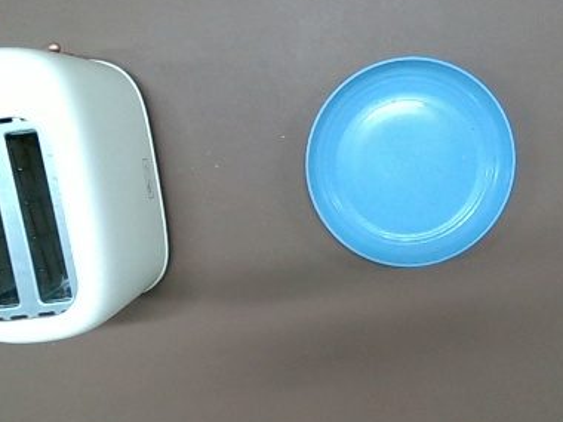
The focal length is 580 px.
**If the toaster must leave the photo by the nearest side, which way does it travel, right or left?
1) right 2) left**
2

**Is it true that the toaster is anywhere but the left half of the image?
1) yes 2) no**
2

**In an upside-down mirrored copy of this picture, flipped only top to bottom, which half holds the blue plate at <411, 145>: left or right?
1) left 2) right**
2

